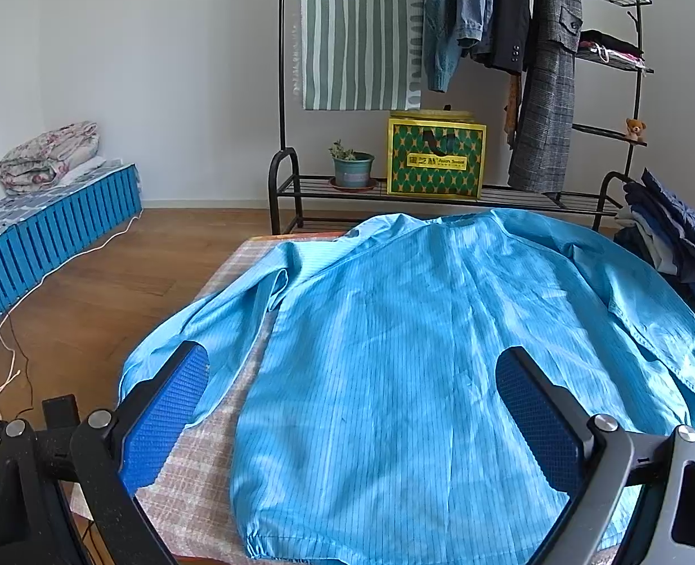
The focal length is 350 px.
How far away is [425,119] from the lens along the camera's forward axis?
1.145m

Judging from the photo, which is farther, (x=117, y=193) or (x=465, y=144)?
(x=117, y=193)

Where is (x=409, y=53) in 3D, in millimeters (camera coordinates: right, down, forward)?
(213, -764, 968)

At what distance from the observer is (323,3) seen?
913mm

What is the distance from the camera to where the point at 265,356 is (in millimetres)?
444

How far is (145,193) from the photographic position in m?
1.854

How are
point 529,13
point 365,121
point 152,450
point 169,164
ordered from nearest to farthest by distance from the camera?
point 152,450 → point 529,13 → point 365,121 → point 169,164

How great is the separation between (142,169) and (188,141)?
0.405 metres

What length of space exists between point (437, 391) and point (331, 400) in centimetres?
11.9

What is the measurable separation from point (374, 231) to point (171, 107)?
1566 millimetres

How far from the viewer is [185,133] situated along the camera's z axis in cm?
162.9

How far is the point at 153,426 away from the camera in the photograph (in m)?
0.075

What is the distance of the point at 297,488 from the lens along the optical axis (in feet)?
0.906

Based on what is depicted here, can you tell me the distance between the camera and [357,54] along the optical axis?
3.303 feet

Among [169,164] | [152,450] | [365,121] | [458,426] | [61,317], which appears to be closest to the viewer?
[152,450]

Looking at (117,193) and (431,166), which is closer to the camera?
(431,166)

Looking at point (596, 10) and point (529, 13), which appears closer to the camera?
point (529, 13)

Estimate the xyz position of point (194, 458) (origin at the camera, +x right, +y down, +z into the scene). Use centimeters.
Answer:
(-16.3, 19.4, 31.5)

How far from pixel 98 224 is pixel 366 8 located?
5.503 feet

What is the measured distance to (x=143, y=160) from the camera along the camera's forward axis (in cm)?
173.5

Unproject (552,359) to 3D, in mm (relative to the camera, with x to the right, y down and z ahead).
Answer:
(261, 104, 381)

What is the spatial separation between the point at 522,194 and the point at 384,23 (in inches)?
33.89

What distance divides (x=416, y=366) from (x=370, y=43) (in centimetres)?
107.7
